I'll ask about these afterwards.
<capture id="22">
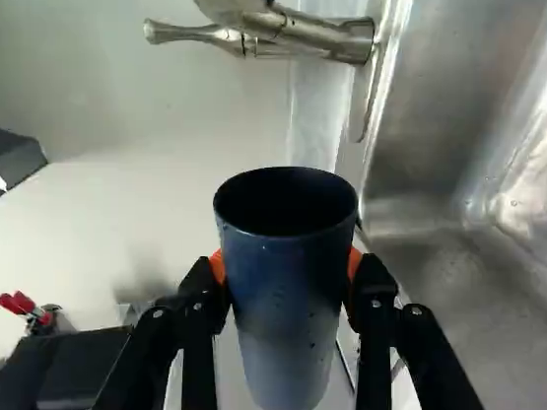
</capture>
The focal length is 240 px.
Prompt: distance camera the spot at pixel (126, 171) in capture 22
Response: 460 millimeters

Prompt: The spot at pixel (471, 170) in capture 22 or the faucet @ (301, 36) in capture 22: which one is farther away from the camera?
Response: the spot at pixel (471, 170) in capture 22

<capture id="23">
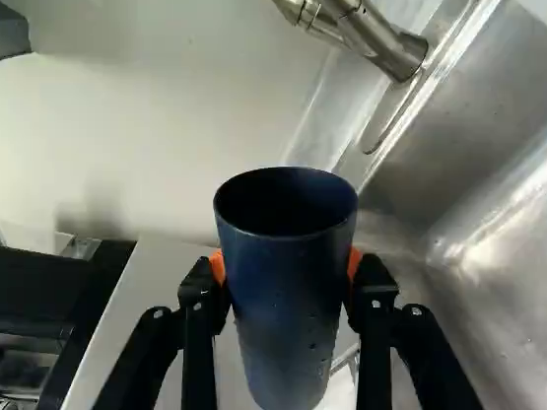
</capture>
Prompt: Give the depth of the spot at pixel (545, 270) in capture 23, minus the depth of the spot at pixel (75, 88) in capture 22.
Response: -99 millimeters

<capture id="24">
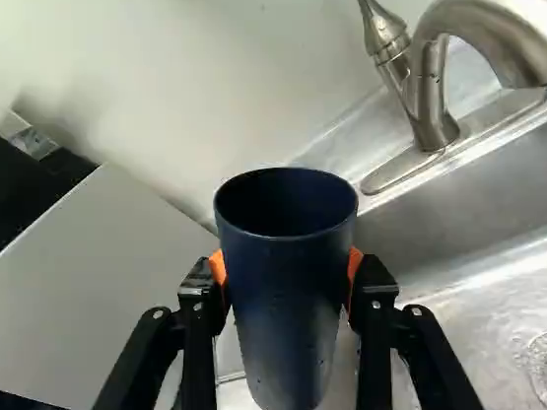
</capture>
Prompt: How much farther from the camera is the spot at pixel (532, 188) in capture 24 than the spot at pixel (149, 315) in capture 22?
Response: 171 millimeters

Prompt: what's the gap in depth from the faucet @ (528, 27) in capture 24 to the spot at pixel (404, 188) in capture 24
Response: 238 millimeters

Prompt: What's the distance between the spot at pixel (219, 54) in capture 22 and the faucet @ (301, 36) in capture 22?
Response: 185 millimeters

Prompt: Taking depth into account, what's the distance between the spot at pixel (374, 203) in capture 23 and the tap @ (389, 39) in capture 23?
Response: 219 millimeters

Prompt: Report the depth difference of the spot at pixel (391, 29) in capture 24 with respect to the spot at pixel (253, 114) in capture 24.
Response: -195 millimeters

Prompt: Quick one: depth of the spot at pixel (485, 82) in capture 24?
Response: 338 millimeters

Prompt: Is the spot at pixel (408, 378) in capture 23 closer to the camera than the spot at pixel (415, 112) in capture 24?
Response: yes

